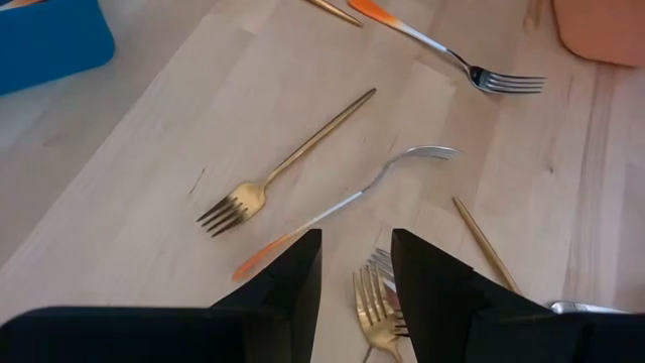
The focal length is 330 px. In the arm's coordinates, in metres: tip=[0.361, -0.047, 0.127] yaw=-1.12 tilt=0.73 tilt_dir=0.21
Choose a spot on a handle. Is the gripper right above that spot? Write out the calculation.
Handle: pixel (350, 110)
Spot straight below the gripper: (302, 276)
Gap right in the image: about 0.038 m
Gap up in the image: about 0.137 m
Image right, in the arm's axes = (cos(yaw), sin(yaw)) = (cos(-1.12), sin(-1.12)) = (0.436, -0.900)
Image up, in the arm's axes = (-sin(yaw), cos(yaw)) = (0.900, 0.436)
Move = gap right * image right + gap up * image up = 0.038 * (0.436, -0.900) + 0.137 * (0.900, 0.436) = (0.140, 0.026) m
Target = tip + move = (0.361, -0.047) + (0.140, 0.026) = (0.501, -0.021) m
Distance to move = sqrt(0.140^2 + 0.026^2) = 0.142 m
Lined up (within 0.02 m)? 0.142 >= 0.02, so no
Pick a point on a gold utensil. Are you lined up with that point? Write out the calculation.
Gold utensil: pixel (240, 205)
Spot straight below the gripper: (302, 276)
Gap right in the image: about -0.047 m
Gap up in the image: about 0.049 m
Image right, in the arm's axes = (cos(yaw), sin(yaw)) = (cos(-1.12), sin(-1.12)) = (0.436, -0.900)
Image up, in the arm's axes = (-sin(yaw), cos(yaw)) = (0.900, 0.436)
Move = gap right * image right + gap up * image up = -0.047 * (0.436, -0.900) + 0.049 * (0.900, 0.436) = (0.024, 0.064) m
Target = tip + move = (0.361, -0.047) + (0.024, 0.064) = (0.385, 0.017) m
Distance to move = sqrt(0.024^2 + 0.064^2) = 0.068 m
Lined up (within 0.02 m)? 0.068 >= 0.02, so no
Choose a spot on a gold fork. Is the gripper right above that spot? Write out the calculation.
Gold fork: pixel (381, 322)
Spot straight below the gripper: (302, 276)
Gap right in the image: about 0.057 m
Gap up in the image: about -0.031 m
Image right, in the arm's axes = (cos(yaw), sin(yaw)) = (cos(-1.12), sin(-1.12)) = (0.436, -0.900)
Image up, in the arm's axes = (-sin(yaw), cos(yaw)) = (0.900, 0.436)
Move = gap right * image right + gap up * image up = 0.057 * (0.436, -0.900) + (-0.031) * (0.900, 0.436) = (-0.003, -0.065) m
Target = tip + move = (0.361, -0.047) + (-0.003, -0.065) = (0.358, -0.112) m
Distance to move = sqrt((-0.003)^2 + (-0.065)^2) = 0.065 m
Lined up (within 0.02 m)? 0.065 >= 0.02, so no
